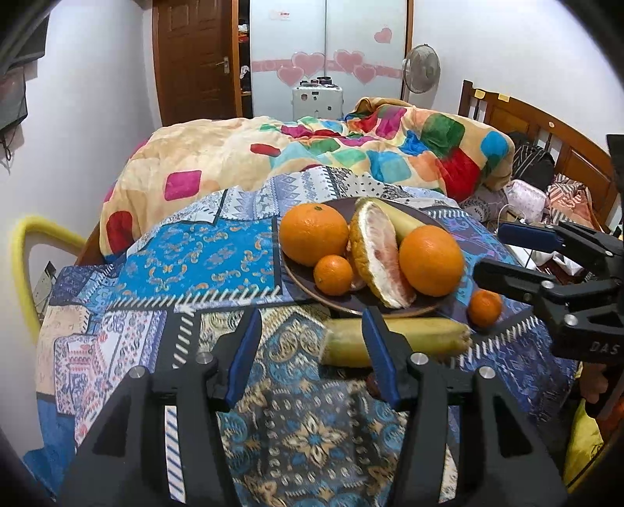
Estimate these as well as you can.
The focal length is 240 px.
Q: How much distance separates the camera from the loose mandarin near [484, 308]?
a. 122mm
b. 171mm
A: b
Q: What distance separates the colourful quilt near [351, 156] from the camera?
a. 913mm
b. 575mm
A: b
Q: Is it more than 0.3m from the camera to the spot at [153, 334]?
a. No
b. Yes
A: a
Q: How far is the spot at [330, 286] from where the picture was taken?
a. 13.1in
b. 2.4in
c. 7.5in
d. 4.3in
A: c
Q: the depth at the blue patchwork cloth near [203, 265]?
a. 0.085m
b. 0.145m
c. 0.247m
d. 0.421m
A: c
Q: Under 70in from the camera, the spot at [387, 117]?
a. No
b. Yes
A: b
